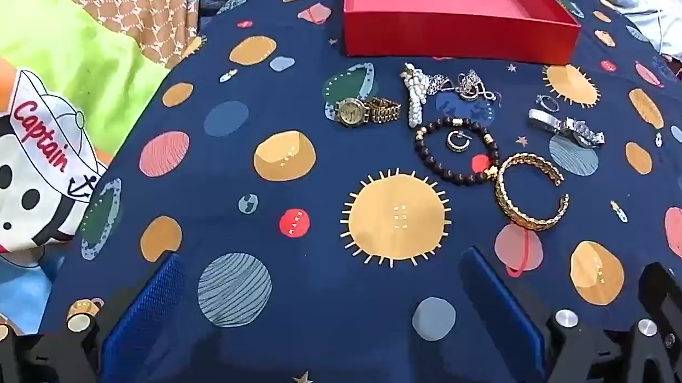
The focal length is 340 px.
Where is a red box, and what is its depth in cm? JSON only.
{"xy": [439, 1], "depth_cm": 38.2}
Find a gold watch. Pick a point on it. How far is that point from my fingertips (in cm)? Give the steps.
Where the fingertips would meet: at (319, 238), depth ~ 13.1 cm
Gold watch: at (354, 113), depth ~ 25.6 cm
Ahead = object depth - fingertip depth = 25.6 - 13.1 = 12.5 cm
Right of the fingertips ~ 2.6 cm
Down from the fingertips ~ -6.4 cm
Straight-line distance = sqrt(ahead**2 + right**2 + down**2) = sqrt(12.5**2 + 2.6**2 + (-6.4)**2) = 14.3 cm
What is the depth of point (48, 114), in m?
0.261
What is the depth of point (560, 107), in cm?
24.8
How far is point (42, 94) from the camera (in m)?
0.256
